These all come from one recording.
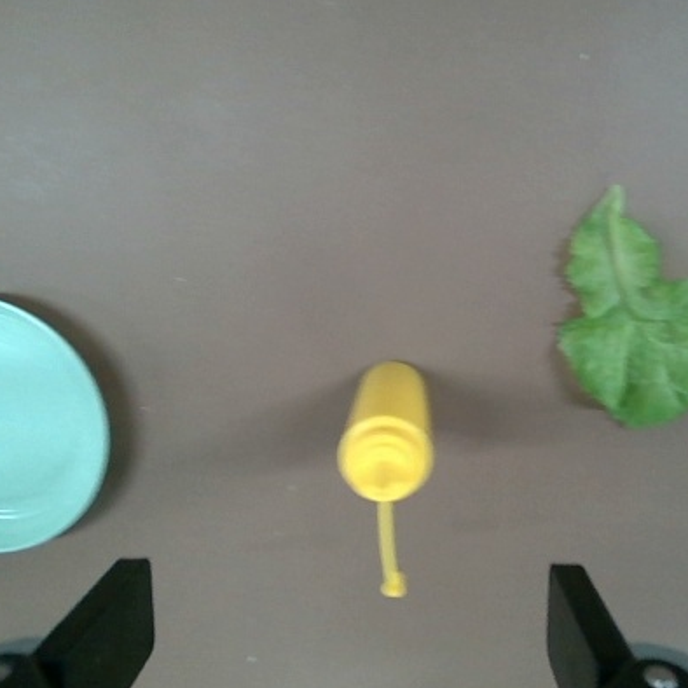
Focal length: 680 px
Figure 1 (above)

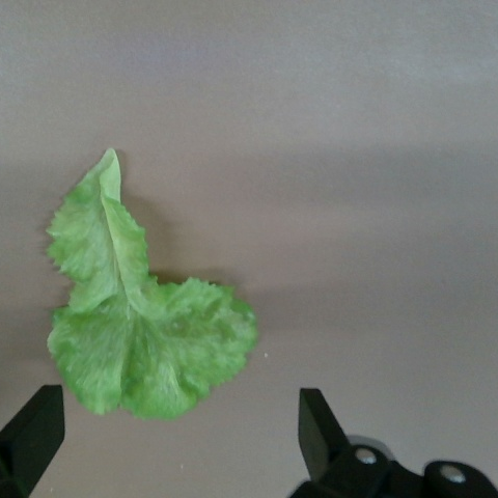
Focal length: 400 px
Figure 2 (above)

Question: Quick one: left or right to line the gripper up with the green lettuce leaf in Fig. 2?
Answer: left

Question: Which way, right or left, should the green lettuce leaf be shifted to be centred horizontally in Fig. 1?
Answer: left

